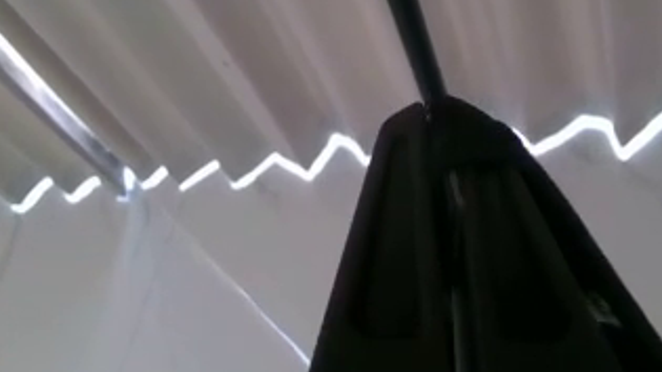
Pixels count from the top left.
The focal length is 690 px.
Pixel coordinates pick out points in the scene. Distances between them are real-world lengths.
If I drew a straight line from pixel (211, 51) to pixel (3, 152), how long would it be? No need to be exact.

0.7 m

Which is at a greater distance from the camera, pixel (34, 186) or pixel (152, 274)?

pixel (34, 186)

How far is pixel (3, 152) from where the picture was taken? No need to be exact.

1.8 m

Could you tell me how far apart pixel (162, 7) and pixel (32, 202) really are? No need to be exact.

0.8 m

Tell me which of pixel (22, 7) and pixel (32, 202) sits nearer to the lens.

pixel (22, 7)

